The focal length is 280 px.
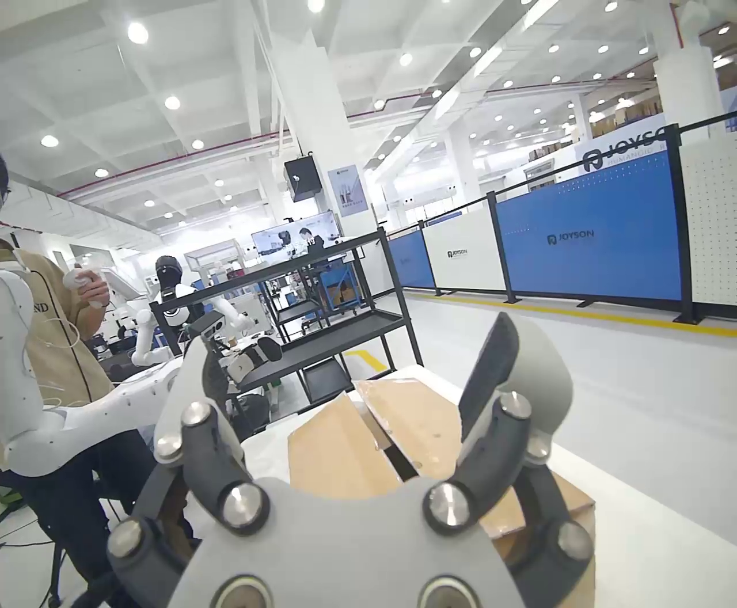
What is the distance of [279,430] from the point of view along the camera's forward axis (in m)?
0.78

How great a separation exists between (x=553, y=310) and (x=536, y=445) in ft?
9.37

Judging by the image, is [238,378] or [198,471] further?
[238,378]

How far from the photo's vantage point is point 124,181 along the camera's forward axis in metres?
4.44

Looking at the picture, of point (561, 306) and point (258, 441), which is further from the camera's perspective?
point (561, 306)

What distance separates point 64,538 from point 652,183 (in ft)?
10.21

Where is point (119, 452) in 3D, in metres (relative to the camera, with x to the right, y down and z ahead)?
(-0.781, 0.467, 0.877)

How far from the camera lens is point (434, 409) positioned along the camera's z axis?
382mm

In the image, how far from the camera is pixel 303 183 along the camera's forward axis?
4027mm

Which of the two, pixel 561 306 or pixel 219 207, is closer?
pixel 561 306

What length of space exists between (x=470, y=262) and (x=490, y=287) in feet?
1.26

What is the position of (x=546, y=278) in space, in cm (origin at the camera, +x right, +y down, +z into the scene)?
(173.1, -27.0, 252.5)

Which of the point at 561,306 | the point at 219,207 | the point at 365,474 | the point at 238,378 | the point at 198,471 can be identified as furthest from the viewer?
the point at 219,207

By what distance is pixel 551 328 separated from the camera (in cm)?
210.6

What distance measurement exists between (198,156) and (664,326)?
6.32m

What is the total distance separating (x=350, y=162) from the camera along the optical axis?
386.4 cm

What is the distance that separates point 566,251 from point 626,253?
0.44 metres

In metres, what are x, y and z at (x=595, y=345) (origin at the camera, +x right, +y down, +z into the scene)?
(1.520, 0.238, 1.729)

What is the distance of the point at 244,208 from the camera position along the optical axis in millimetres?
5872

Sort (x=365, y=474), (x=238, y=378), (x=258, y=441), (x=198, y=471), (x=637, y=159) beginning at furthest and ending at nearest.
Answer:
1. (x=637, y=159)
2. (x=258, y=441)
3. (x=238, y=378)
4. (x=365, y=474)
5. (x=198, y=471)

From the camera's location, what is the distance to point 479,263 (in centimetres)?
313.6

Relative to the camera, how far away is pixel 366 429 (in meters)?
0.38

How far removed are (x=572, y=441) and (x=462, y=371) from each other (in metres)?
0.82
